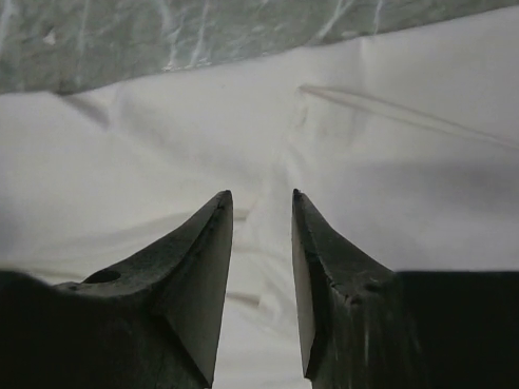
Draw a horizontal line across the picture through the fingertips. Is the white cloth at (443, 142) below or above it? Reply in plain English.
In the picture, the white cloth at (443, 142) is above the fingertips.
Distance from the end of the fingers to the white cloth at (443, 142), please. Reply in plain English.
Around 111 mm to the white cloth at (443, 142).
